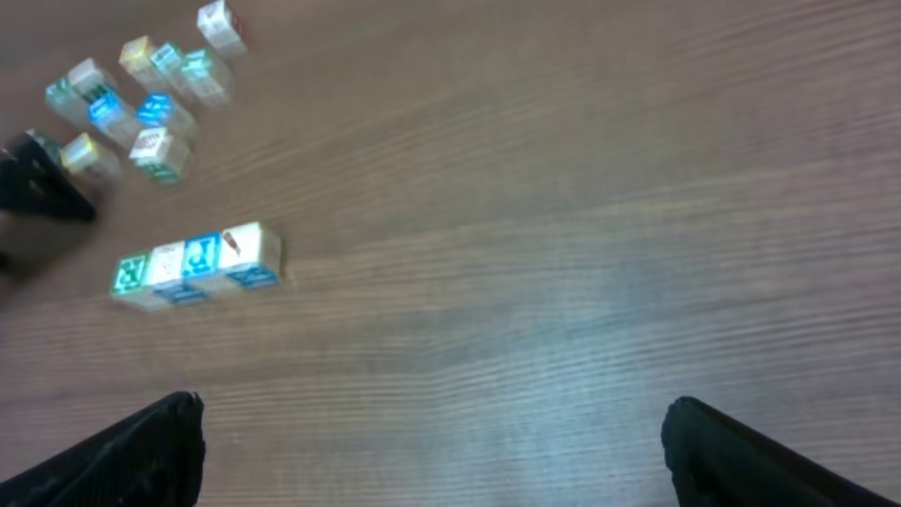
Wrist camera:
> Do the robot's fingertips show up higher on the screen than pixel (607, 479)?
yes
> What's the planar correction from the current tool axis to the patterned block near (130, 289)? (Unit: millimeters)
226mm left and 86mm down
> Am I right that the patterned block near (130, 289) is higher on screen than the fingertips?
yes
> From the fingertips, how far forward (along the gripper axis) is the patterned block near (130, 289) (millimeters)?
208mm
